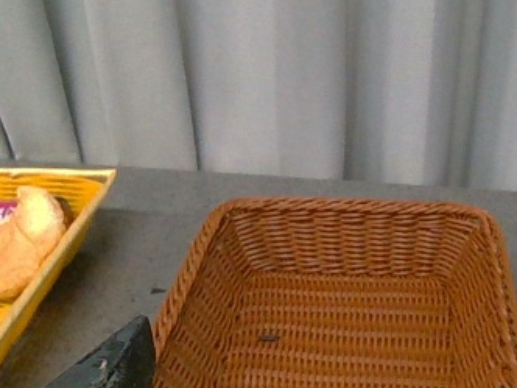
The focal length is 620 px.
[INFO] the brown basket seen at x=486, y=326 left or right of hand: right
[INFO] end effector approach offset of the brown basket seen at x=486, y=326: 252 millimeters
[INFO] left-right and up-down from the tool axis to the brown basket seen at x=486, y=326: right 88 millimeters, down 227 millimeters
